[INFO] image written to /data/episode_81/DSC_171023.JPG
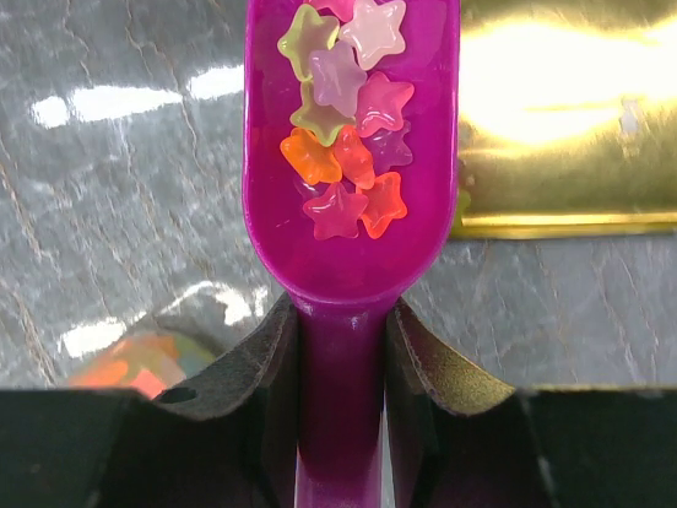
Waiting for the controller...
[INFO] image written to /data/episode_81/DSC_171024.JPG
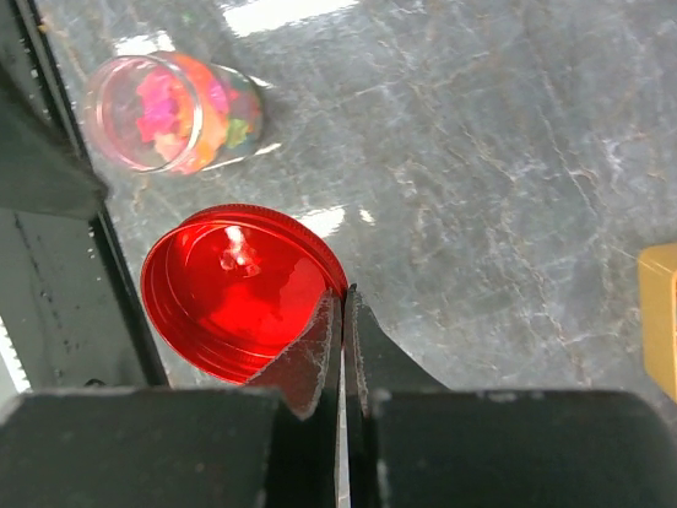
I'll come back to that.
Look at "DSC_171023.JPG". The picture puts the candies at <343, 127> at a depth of 0.115 meters.
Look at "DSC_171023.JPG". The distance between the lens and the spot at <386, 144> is 0.115 meters.
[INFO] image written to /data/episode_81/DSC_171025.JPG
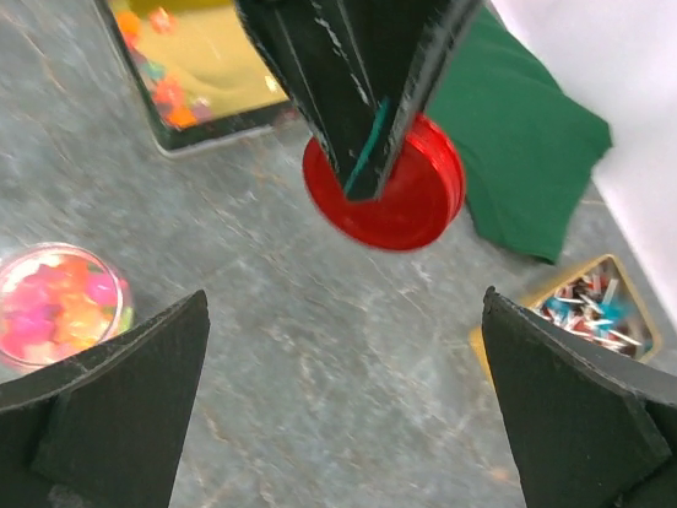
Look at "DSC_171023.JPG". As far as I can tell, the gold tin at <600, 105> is 0.231 meters from the camera.
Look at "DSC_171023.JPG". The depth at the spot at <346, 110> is 0.115 meters.
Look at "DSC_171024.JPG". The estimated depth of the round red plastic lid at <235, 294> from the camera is 0.154 meters.
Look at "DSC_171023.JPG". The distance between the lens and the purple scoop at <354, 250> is 0.118 meters.
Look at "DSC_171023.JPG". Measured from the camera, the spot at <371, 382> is 0.126 meters away.
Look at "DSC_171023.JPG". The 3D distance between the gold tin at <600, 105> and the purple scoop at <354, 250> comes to 0.185 meters.
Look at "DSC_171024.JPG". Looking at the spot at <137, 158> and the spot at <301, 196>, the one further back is the spot at <301, 196>.
